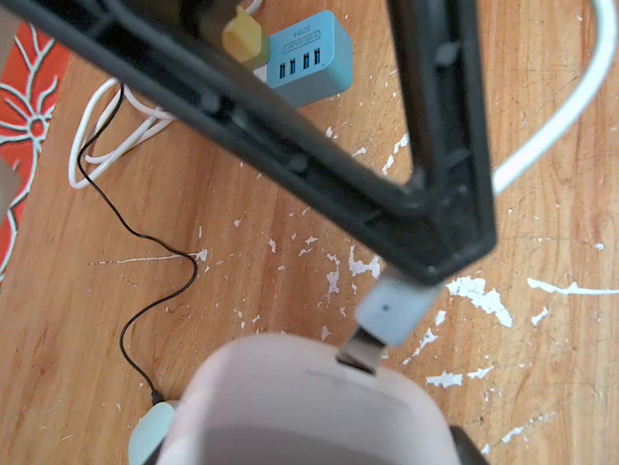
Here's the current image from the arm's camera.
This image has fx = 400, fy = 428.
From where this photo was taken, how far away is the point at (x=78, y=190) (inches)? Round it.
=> It's 19 inches away.
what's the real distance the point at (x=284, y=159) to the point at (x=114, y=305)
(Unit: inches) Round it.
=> About 16 inches.
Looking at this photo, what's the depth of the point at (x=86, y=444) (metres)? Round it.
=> It's 0.38 metres away.
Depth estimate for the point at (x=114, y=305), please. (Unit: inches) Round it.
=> Somewhere near 16 inches.
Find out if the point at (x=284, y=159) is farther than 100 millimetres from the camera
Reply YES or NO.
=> NO
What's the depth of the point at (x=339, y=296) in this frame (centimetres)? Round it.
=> 27 centimetres or so.
